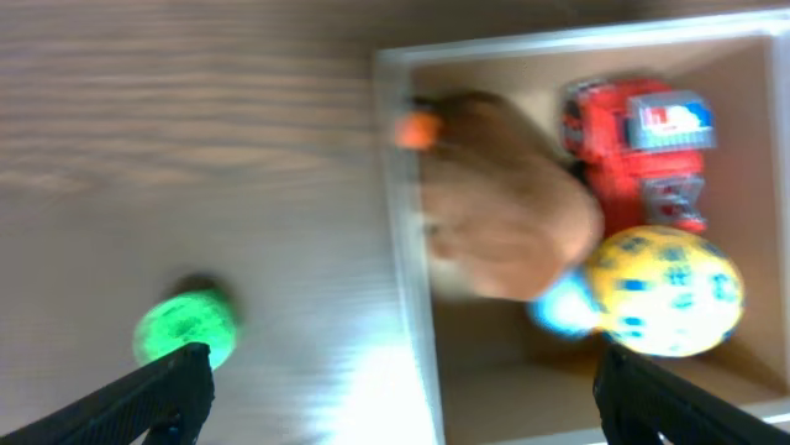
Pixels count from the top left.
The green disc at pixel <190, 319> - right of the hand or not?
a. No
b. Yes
a. No

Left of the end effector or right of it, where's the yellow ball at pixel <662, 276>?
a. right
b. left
a. right

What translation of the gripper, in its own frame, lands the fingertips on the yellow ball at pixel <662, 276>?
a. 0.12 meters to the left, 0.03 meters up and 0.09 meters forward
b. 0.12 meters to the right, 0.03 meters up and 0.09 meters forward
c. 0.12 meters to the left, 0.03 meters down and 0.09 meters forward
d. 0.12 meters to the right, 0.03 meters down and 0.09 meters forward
d. 0.12 meters to the right, 0.03 meters down and 0.09 meters forward

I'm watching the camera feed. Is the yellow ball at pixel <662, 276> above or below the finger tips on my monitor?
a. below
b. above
b. above

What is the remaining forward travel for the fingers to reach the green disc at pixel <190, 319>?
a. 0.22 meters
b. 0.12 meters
b. 0.12 meters

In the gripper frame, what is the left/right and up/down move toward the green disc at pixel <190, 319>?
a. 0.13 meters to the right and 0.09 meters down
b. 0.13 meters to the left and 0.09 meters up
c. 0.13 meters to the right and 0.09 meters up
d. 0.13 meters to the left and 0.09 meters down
d. 0.13 meters to the left and 0.09 meters down

